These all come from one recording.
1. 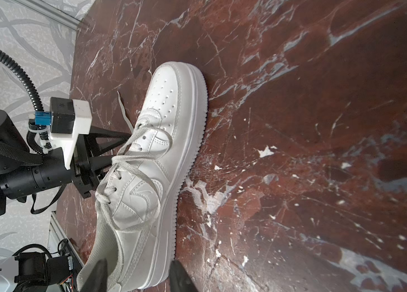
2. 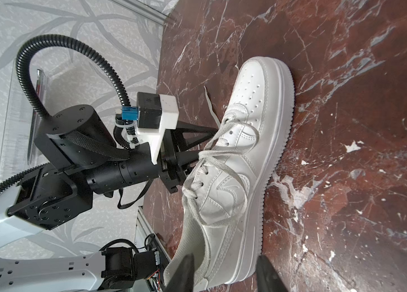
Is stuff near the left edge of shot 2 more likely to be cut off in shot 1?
yes
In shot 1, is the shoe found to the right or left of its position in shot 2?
left
